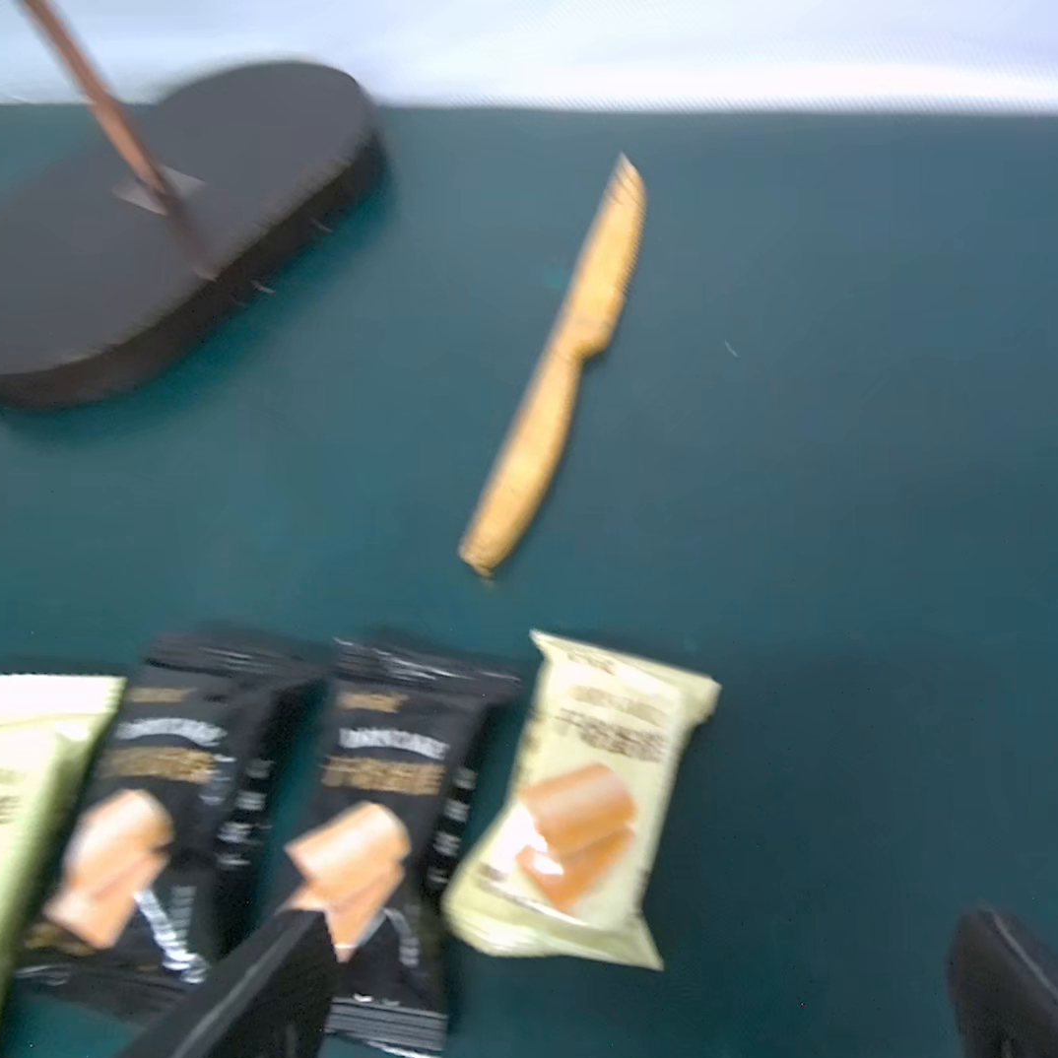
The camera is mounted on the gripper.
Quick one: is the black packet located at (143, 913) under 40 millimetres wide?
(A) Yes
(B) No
B
